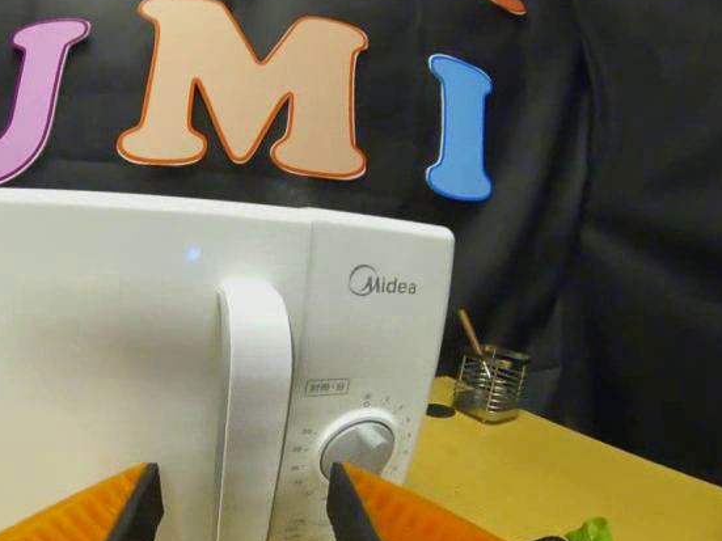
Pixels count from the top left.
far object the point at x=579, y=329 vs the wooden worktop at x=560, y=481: point at x=579, y=329
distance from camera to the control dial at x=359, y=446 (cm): 16.8
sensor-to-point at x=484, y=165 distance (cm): 69.2
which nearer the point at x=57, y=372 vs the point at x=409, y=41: point at x=57, y=372
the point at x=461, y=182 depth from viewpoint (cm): 66.6
